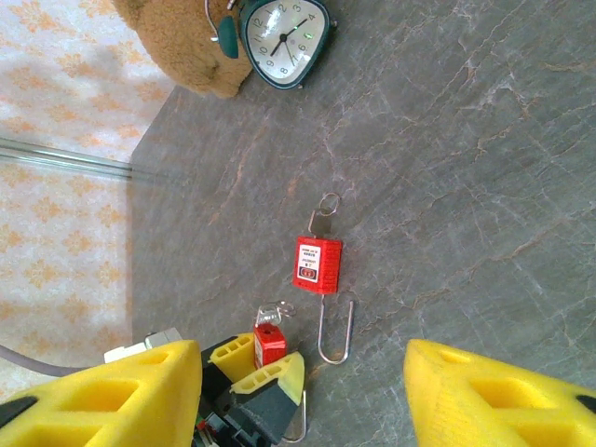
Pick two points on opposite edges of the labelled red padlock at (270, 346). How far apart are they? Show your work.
Real size ≈ 3.5 cm
Edge pixels: (270, 323), (270, 362)
Size in the image = 362 − 323 = 39 px
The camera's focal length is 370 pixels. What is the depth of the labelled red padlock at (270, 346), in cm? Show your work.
Distance from the camera = focal length × real size / size in the image = 370 × 3.5 / 39 = 33.2 cm
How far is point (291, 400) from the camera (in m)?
0.29
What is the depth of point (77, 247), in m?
0.79
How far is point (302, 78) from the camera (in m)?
0.36
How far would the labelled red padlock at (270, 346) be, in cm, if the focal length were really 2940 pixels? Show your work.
Distance from the camera = focal length × real size / size in the image = 2940 × 3.5 / 39 = 263.8 cm
